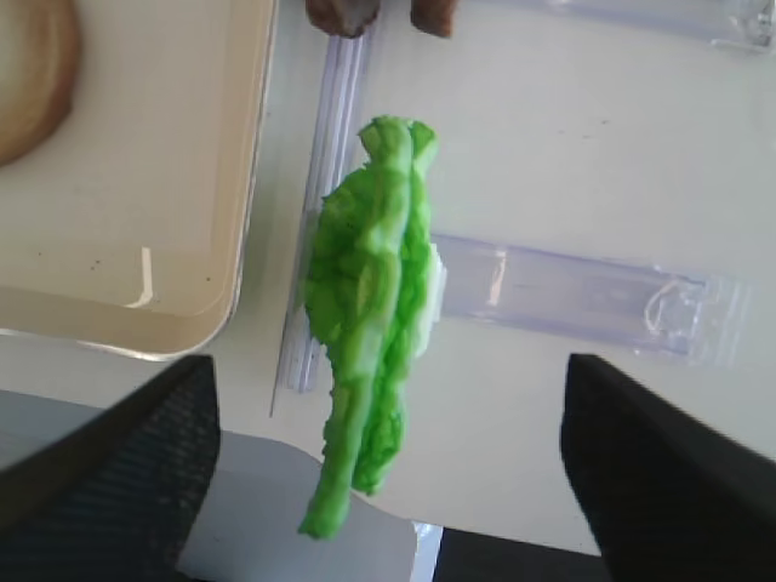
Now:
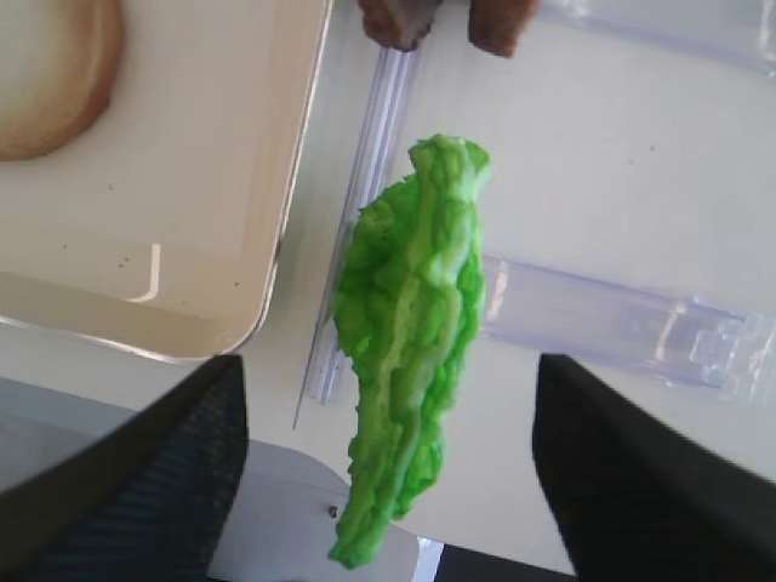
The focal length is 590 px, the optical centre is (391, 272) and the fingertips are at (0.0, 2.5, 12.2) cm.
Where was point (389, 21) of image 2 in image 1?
[329, 7]
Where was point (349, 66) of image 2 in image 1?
[302, 57]
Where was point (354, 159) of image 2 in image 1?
[312, 149]
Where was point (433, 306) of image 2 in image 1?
[379, 276]
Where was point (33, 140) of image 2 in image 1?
out of view
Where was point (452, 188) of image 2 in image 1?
[389, 160]
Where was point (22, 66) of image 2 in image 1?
out of view
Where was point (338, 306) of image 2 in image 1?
[309, 294]
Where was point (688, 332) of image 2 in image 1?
[651, 300]
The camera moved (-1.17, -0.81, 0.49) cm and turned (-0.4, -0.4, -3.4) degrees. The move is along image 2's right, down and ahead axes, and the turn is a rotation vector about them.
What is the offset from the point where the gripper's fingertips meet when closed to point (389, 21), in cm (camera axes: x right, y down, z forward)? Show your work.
In image 1: (329, 7)
Lens distortion: small
With the camera's turn undone = (329, 7) rotated by (0.4, 0.4, 3.4) degrees = (349, -1)
Parallax in x = 349 - 389 = -40 px
Pixels from centre = 349 - 391 = -42 px
Depth = (focal length * move right - pixels from centre * move ahead) / parallax = (590 * (-1.17) - (-42) * 0.49) / (-40) = (-690.3 - (-20.58)) / (-40) = -669.72 / (-40) = 16.7 cm
Right of the camera = (x - centre x) * depth / focal length = (389 - 391) * 16.7 / 590 = -0.1 cm
Down from the camera = (y - centre y) * depth / focal length = (21 - 272) * 16.7 / 590 = -7.1 cm
Offset = (right, down, depth) - fingertips = (-0.1, -7.1, 16.7) - (0.0, 2.5, 12.2) = (-0.1, -9.6, 4.5) cm
Between the fingers? no
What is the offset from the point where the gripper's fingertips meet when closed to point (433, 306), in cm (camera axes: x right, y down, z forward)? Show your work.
In image 1: (379, 276)
Lens distortion: small
With the camera's turn undone = (379, 276) rotated by (0.4, 0.4, 3.4) degrees = (383, 271)
Parallax in x = 383 - 433 = -50 px
Pixels from centre = 383 - 391 = -8 px
Depth = (focal length * move right - pixels from centre * move ahead) / parallax = (590 * (-1.17) - (-8) * 0.49) / (-50) = (-690.3 - (-3.92)) / (-50) = -686.38 / (-50) = 13.7 cm
Right of the camera = (x - centre x) * depth / focal length = (433 - 391) * 13.7 / 590 = 1.0 cm
Down from the camera = (y - centre y) * depth / focal length = (306 - 272) * 13.7 / 590 = 0.8 cm
Offset = (right, down, depth) - fingertips = (1.0, 0.8, 13.7) - (0.0, 2.5, 12.2) = (1.0, -1.7, 1.5) cm
Between the fingers? no
